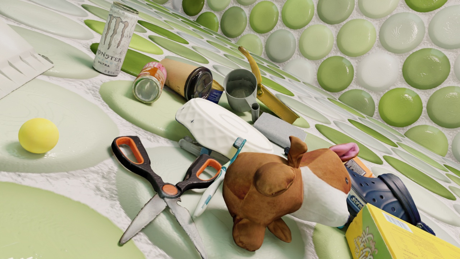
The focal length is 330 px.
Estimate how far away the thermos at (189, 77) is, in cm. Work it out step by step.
Edges: (159, 62), (211, 74)
Actual size across the line of sight ≈ 13.0 cm
Apparent size = √((211 - 159)² + (74 - 62)²) = 53 px
Distance from the camera = focal length · actual size / apparent size = 330 · 13.0 / 53 = 80.9 cm
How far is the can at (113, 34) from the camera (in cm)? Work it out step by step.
Edges: (127, 5), (103, 73)
Actual size across the line of sight ≈ 15.4 cm
Apparent size = √((127 - 103)² + (73 - 5)²) = 72 px
Distance from the camera = focal length · actual size / apparent size = 330 · 15.4 / 72 = 70.6 cm
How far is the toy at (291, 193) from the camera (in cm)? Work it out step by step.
Edges: (222, 188), (351, 188)
Actual size across the line of sight ≈ 16.6 cm
Apparent size = 351 - 222 = 129 px
Distance from the camera = focal length · actual size / apparent size = 330 · 16.6 / 129 = 42.5 cm
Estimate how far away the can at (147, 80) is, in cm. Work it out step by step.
Edges: (159, 62), (141, 101)
Actual size across the line of sight ≈ 9.3 cm
Apparent size = √((159 - 141)² + (101 - 62)²) = 43 px
Distance from the camera = focal length · actual size / apparent size = 330 · 9.3 / 43 = 71.4 cm
